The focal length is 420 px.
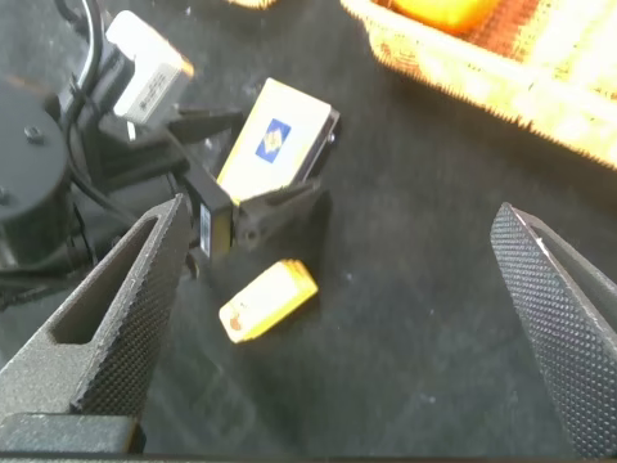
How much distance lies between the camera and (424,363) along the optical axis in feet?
0.89

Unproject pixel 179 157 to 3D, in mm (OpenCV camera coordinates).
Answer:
(-77, -44, 248)

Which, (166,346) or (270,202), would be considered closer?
(270,202)

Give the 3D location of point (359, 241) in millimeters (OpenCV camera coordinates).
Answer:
(36, 7, 299)

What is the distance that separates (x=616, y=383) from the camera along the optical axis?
69 millimetres

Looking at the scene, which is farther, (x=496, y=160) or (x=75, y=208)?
(x=496, y=160)

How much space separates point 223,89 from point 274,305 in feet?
0.65

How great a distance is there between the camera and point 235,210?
25.8 centimetres

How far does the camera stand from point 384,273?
0.29m

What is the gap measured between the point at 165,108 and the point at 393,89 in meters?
0.17

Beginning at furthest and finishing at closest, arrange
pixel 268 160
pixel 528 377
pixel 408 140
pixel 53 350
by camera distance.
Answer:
pixel 268 160 > pixel 408 140 > pixel 528 377 > pixel 53 350

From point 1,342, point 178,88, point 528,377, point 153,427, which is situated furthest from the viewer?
point 1,342

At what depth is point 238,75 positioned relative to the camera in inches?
14.20

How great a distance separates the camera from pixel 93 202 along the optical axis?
8.51 inches

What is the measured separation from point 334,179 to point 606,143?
167 millimetres

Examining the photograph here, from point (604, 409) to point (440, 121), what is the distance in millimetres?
241

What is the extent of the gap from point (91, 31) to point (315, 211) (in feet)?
0.59

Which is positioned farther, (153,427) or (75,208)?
(153,427)

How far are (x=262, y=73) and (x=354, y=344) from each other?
230 mm

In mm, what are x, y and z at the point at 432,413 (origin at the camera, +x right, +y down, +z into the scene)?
(79, 116, 264)

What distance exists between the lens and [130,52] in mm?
192

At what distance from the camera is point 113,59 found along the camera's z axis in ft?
0.63

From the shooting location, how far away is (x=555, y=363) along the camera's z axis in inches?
3.42
